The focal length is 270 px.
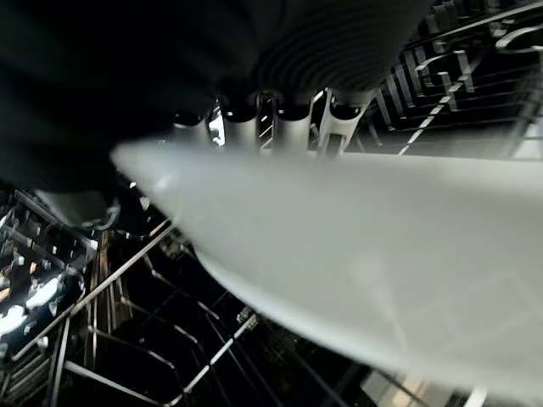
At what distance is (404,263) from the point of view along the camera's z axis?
3.28 inches

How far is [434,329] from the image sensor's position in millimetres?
94

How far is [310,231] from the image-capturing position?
8.4cm

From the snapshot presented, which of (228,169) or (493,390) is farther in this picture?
(493,390)

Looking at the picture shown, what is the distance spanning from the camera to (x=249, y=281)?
10.6 cm

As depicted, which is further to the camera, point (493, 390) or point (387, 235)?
point (493, 390)

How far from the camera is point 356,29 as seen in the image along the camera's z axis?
0.060 meters

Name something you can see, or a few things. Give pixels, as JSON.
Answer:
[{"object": "plate", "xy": [355, 254]}]

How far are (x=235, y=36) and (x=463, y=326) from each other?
0.366 feet

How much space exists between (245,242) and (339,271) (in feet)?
0.108

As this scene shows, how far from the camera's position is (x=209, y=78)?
6.1cm

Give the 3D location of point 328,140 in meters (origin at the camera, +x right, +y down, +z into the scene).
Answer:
(0.031, -0.033, 0.117)

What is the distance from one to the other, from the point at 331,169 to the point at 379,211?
19mm

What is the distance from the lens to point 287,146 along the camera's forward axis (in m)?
0.107

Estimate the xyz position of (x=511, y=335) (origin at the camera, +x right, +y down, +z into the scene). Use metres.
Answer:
(0.086, 0.040, 0.090)

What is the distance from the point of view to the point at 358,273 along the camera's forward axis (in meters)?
0.087

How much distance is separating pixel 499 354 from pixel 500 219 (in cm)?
5.6
